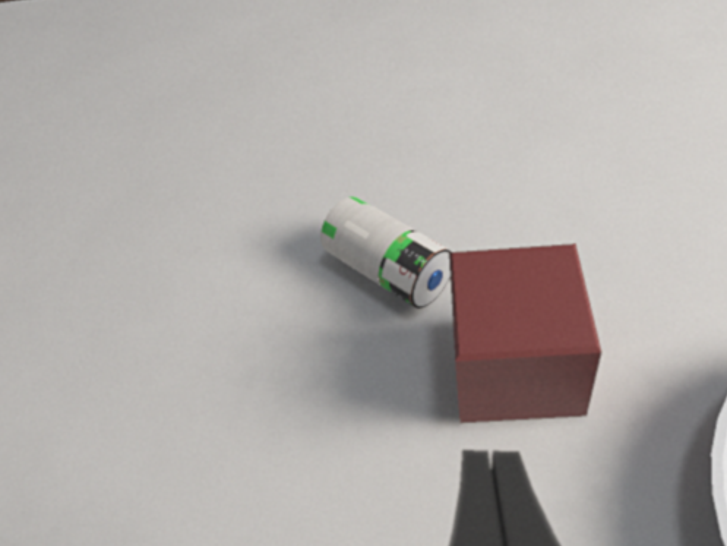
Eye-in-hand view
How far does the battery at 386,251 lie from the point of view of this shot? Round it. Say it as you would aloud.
Ten inches.
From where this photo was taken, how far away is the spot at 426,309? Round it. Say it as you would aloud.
Ten inches.
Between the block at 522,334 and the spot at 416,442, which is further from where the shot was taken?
The spot at 416,442.
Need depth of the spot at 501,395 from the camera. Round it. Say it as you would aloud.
Eight inches.
